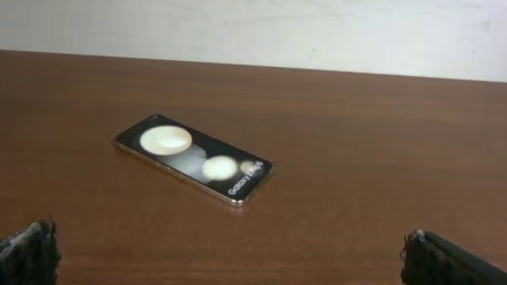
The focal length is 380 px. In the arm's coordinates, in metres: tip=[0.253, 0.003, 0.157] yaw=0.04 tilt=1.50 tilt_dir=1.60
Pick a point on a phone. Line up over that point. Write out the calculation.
Phone: at (200, 159)
Spot straight below the gripper: below the image
Gap right in the image ≈ -0.030 m
Gap up in the image ≈ 0.252 m
Image right, in the arm's axes = (cos(yaw), sin(yaw)) = (cos(0.04), sin(0.04)) = (0.999, 0.040)
Image up, in the arm's axes = (-sin(yaw), cos(yaw)) = (-0.040, 0.999)
Move = gap right × image right + gap up × image up = -0.030 × (0.999, 0.040) + 0.252 × (-0.040, 0.999) = (-0.040, 0.251) m
Goal = tip + move = (0.253, 0.003) + (-0.040, 0.251) = (0.213, 0.254) m
Length of the move = √((-0.040)² + 0.251²) = 0.254 m
Lined up before moving (within 0.02 m)? 0.254 ≥ 0.02, so no
